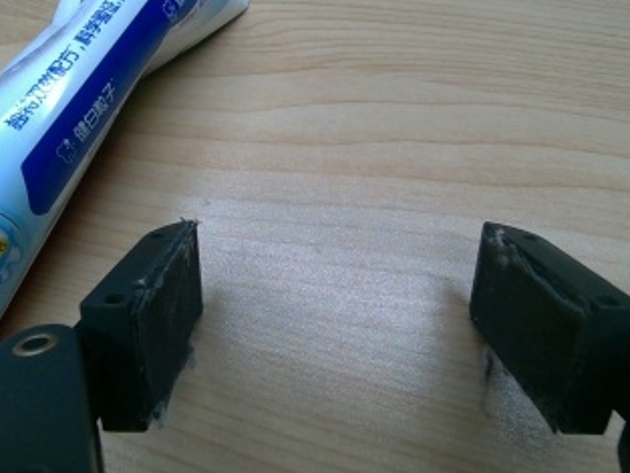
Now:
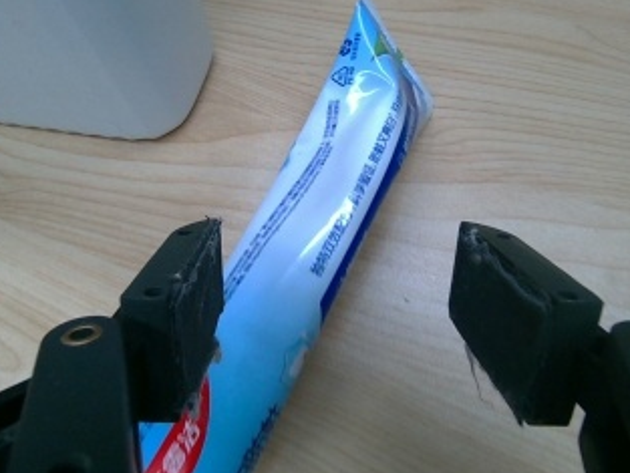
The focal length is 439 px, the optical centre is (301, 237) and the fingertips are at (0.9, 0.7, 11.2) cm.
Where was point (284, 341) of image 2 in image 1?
out of view
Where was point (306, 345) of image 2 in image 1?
[0, 228]
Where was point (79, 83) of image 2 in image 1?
out of view
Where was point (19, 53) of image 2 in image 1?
out of view
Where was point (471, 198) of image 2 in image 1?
[291, 86]
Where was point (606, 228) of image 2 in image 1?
[443, 104]
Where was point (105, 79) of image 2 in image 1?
out of view
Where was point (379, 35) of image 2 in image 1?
out of view
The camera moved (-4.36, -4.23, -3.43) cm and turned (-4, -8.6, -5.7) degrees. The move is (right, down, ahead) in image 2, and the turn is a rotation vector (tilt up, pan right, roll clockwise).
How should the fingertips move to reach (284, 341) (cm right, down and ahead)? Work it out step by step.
In image 1: out of view, so can't triangulate
Depth ≈ 11.9 cm
Right of the camera = (x - centre x) * depth / focal length = (284 - 301) * 11.9 / 439 = -0.5 cm
Down from the camera = (y - centre y) * depth / focal length = (341 - 237) * 11.9 / 439 = 2.8 cm
From the fingertips = (right, down, depth) - fingertips = (-0.5, 2.8, 11.9) - (0.9, 0.7, 11.2) = (-1.4, 2.1, 0.7) cm
Would the fingertips close on that exact spot? no
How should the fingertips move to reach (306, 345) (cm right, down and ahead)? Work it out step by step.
In image 1: (0, 228)
Lens distortion: small
Corrected for the turn = (0, 228) rotated by (4, 8.6, 5.7) degrees = (91, 175)
Parallax in x = 91 - 306 = -215 px
Pixels from centre = 91 - 301 = -210 px
Depth = (focal length * move right - pixels from centre * move ahead) / parallax = (439 * (-4.36) - (-210) * (-3.43)) / (-215) = (-1914.04 - 720.3) / (-215) = -2634.34 / (-215) = 12.3 cm
Right of the camera = (x - centre x) * depth / focal length = (306 - 301) * 12.3 / 439 = 0.1 cm
Down from the camera = (y - centre y) * depth / focal length = (345 - 237) * 12.3 / 439 = 3.0 cm
From the fingertips = (right, down, depth) - fingertips = (0.1, 3.0, 12.3) - (0.9, 0.7, 11.2) = (-0.8, 2.3, 1.1) cm
Would the fingertips close on that exact spot? no
